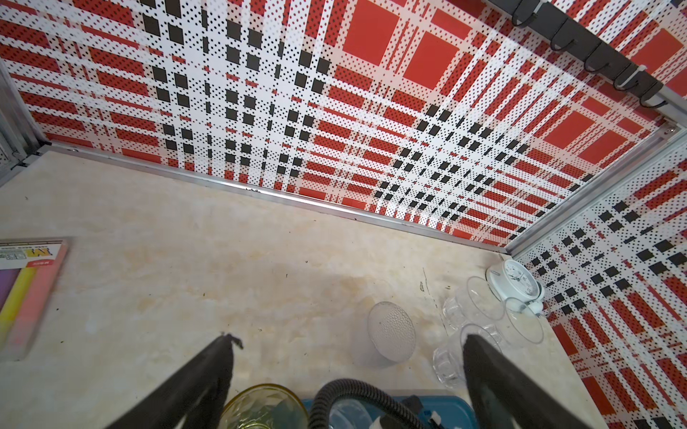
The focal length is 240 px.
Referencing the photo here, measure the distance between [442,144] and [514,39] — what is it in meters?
0.202

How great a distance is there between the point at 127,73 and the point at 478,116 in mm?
636

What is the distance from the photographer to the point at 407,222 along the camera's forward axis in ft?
2.287

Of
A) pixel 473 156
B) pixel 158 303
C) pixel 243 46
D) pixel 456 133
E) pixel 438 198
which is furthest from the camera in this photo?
pixel 438 198

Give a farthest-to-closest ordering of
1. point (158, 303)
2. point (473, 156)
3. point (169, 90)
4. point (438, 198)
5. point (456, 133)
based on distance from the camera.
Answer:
1. point (438, 198)
2. point (473, 156)
3. point (456, 133)
4. point (169, 90)
5. point (158, 303)

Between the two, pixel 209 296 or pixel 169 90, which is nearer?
pixel 209 296

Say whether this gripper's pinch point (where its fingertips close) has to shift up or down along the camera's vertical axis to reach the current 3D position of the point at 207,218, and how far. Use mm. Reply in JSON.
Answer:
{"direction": "up", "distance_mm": 39}

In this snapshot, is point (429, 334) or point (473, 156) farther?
point (473, 156)

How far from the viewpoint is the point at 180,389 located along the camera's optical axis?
0.068 meters

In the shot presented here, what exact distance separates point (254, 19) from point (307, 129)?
185 mm

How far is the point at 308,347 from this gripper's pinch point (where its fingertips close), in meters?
0.328

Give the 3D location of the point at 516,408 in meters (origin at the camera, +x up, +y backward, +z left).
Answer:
(-0.050, -0.066, -0.046)

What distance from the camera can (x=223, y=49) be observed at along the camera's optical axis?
1.251ft

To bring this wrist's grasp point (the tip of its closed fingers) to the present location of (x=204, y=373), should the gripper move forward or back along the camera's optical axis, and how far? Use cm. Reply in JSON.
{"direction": "back", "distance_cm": 1.7}

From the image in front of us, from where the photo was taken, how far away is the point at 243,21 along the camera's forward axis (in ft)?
1.174

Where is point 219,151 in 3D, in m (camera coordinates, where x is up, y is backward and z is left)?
(0.122, -0.516, 0.273)

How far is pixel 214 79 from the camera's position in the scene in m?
0.412

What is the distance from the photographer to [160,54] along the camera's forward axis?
0.378 m

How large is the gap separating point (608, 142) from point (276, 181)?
771 mm

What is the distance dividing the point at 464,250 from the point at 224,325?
2.020 ft

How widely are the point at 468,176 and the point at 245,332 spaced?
0.583 m

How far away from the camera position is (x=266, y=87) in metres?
0.430

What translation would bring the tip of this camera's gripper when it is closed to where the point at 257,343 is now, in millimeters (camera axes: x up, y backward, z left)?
(-133, -262, 133)

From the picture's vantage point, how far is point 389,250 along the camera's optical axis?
0.578 m

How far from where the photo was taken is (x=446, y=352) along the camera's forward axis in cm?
45.7

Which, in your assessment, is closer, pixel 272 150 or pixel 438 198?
pixel 272 150

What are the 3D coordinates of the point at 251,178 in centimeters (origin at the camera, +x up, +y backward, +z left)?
(7.5, -57.3, 22.7)
